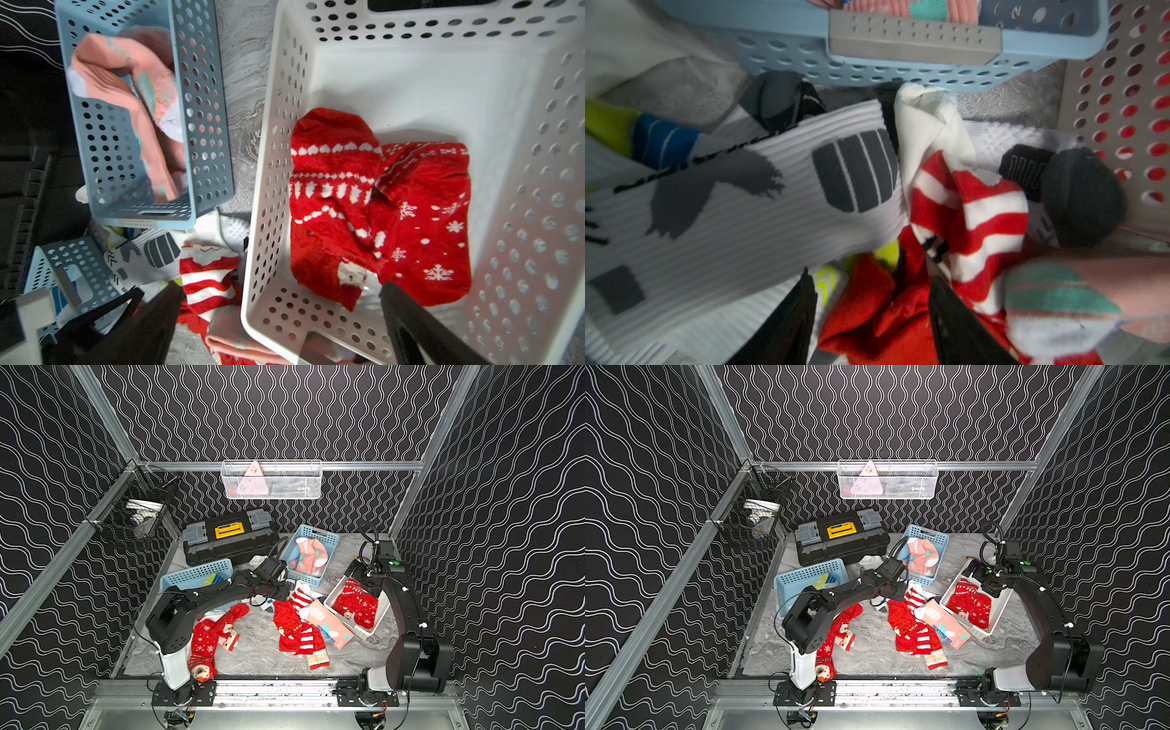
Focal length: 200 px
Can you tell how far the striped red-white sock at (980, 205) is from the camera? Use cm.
12.1
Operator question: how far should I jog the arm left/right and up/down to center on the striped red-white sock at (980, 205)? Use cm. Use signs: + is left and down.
[-6.4, -1.7]
